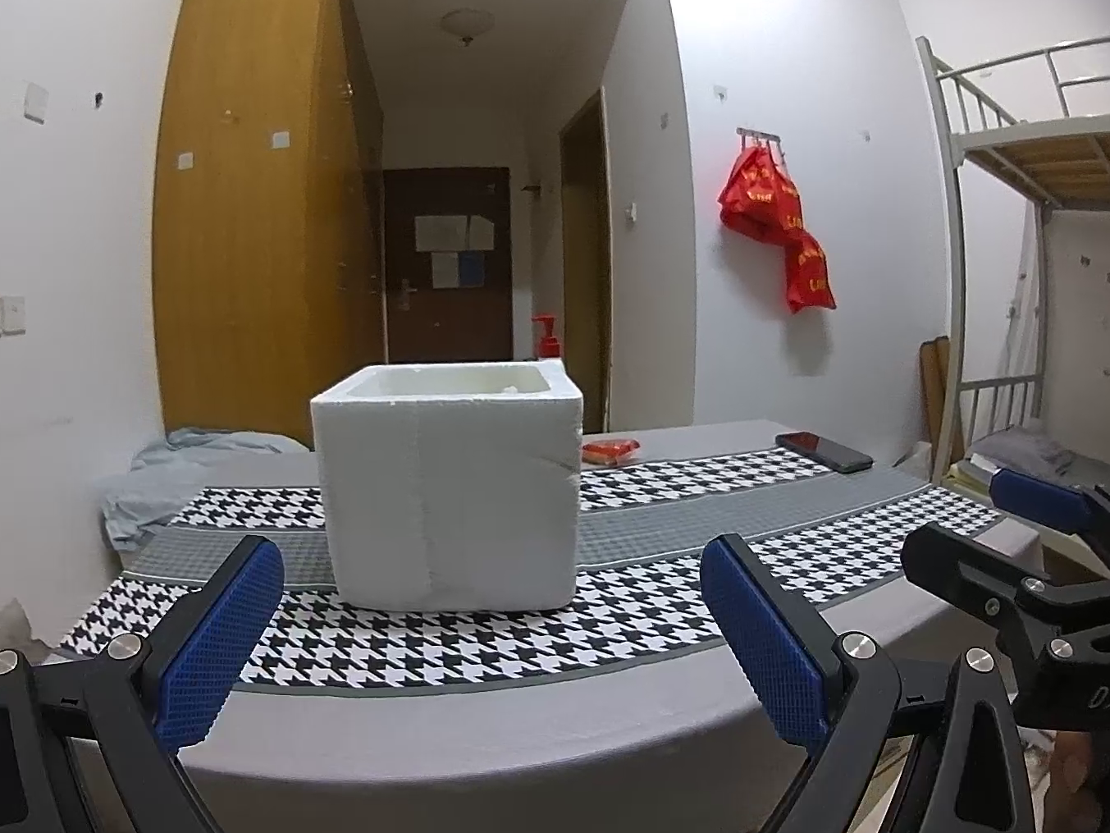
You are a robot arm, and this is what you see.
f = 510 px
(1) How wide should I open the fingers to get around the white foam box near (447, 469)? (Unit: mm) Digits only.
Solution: 171
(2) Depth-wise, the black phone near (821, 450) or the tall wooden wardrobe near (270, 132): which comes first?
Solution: black phone
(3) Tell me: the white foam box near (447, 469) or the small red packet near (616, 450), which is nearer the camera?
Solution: white foam box
